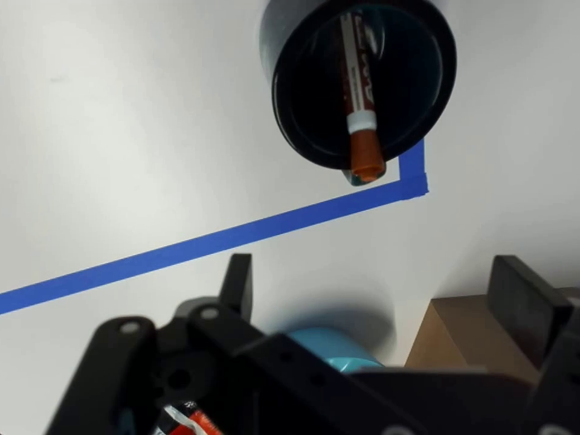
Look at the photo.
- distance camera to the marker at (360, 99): 26 cm
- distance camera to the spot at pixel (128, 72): 30 cm
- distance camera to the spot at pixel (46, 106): 31 cm
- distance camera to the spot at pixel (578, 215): 47 cm
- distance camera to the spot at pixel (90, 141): 33 cm
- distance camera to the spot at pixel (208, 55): 31 cm
